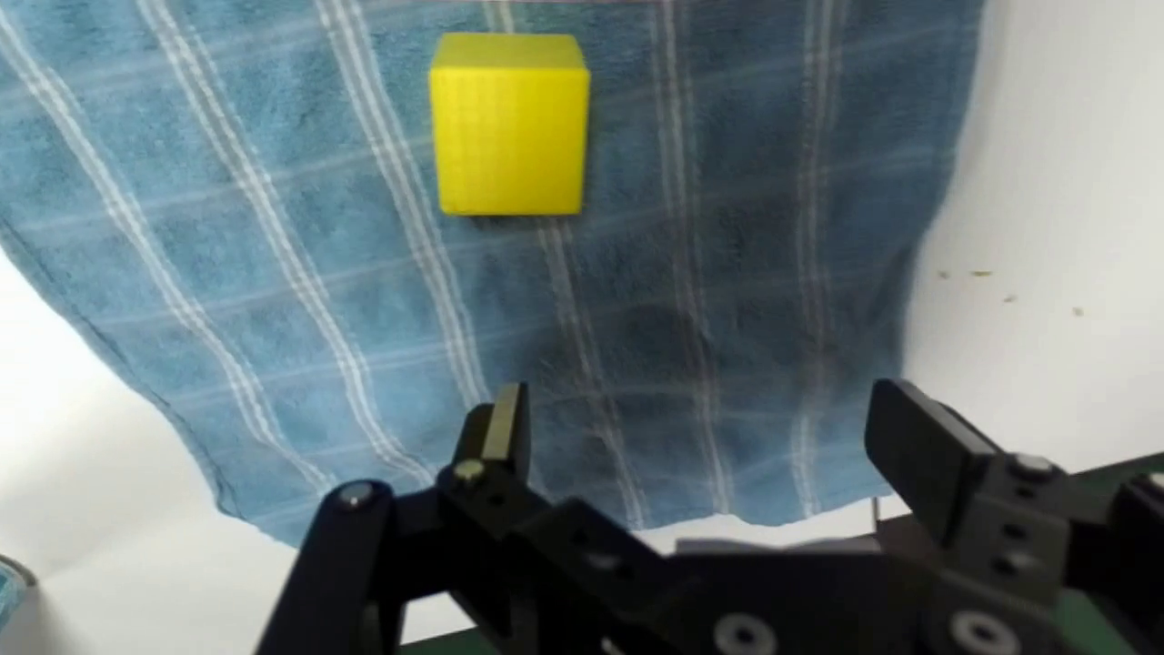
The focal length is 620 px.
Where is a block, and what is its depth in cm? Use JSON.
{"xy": [510, 136], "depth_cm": 20.2}
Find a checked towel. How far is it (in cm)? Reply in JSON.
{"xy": [300, 272], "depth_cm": 28.7}
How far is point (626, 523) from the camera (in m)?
0.43
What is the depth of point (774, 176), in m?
0.27
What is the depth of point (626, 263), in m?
0.29
